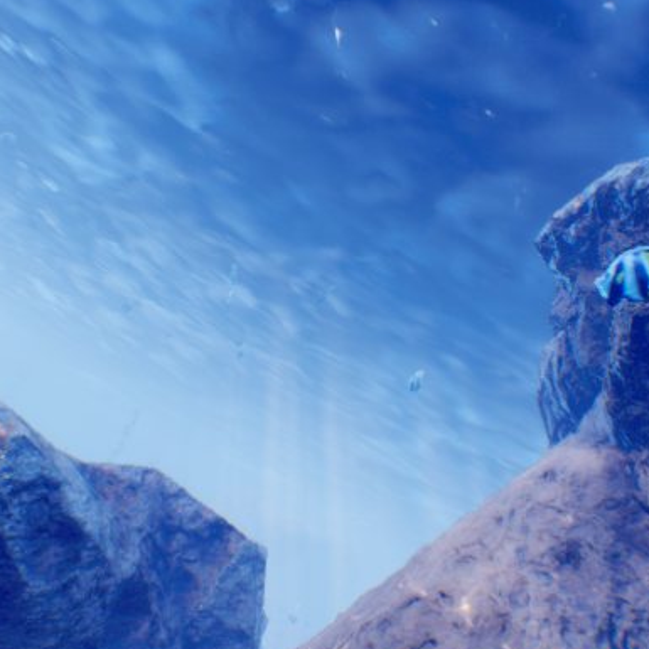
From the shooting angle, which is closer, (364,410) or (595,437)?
(595,437)

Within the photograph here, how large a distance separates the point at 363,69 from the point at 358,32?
0.71 metres

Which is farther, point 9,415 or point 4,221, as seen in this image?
point 4,221

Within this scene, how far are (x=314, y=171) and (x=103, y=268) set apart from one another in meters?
16.9

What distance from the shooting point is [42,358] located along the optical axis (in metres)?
67.8

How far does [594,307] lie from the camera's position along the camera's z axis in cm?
697

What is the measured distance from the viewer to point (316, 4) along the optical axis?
27.3ft

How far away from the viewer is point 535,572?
546 centimetres

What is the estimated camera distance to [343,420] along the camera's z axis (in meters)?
29.0

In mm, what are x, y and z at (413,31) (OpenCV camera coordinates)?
(1388, -4596, 8013)

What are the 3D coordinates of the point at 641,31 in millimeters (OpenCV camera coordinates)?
(4086, -3808, 6715)

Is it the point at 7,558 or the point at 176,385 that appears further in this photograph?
the point at 176,385

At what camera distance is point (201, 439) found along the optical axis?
6280 cm

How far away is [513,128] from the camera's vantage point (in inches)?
348

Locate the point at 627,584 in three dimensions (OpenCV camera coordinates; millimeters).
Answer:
(2822, 2381, 5403)

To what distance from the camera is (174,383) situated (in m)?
41.8

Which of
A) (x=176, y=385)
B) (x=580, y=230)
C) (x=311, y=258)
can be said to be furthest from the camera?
(x=176, y=385)

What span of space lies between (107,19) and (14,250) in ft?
76.8

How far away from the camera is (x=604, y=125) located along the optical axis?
809cm

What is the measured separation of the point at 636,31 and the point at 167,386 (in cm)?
4217

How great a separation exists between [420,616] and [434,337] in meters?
11.6

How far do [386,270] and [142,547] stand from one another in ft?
30.9

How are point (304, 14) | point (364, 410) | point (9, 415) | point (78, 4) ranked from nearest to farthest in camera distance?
point (9, 415)
point (304, 14)
point (78, 4)
point (364, 410)
